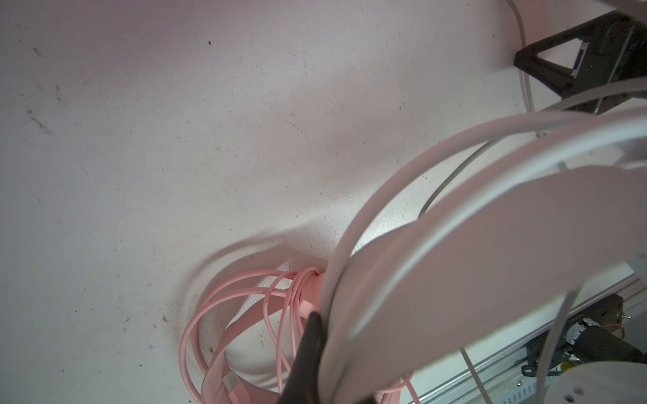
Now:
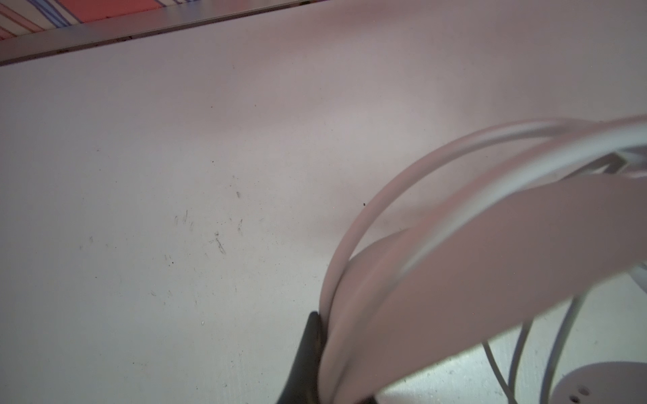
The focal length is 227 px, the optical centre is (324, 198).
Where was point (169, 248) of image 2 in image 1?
out of view
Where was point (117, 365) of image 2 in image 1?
out of view
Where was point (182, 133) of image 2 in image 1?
out of view
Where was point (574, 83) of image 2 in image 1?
out of view
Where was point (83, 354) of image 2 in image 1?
out of view
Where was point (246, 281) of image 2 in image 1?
[96, 162]
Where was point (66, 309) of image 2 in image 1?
out of view
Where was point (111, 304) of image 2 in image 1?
out of view
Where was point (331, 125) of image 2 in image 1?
out of view
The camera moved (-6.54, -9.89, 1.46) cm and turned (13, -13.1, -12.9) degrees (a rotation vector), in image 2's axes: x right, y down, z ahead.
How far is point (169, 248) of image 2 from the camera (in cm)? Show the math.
Match in image 1: out of view, so can't triangulate
Depth ≈ 23.6 cm
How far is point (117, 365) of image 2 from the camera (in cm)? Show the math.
Match in image 1: out of view, so can't triangulate
Depth ≈ 24.1 cm
